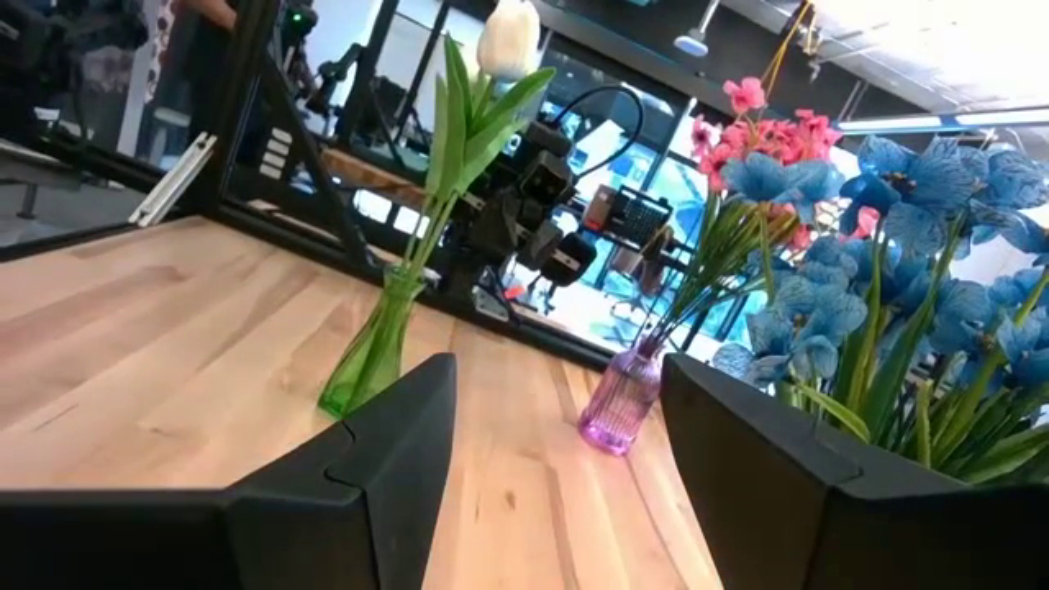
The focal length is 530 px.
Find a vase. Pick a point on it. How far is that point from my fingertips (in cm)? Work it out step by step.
Where the fingertips would meet: pixel (573, 380), depth ≈ 10.9 cm
Vase: pixel (366, 371), depth ≈ 43.4 cm
Ahead = object depth - fingertip depth = 43.4 - 10.9 = 32.5 cm
Right of the fingertips ≈ -13.7 cm
Down from the fingertips ≈ 4.8 cm
Distance = √(ahead² + right² + down²) = √(32.5² + (-13.7)² + 4.8²) = 35.6 cm
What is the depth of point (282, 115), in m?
0.724
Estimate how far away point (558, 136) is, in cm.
61.2
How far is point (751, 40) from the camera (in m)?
4.374
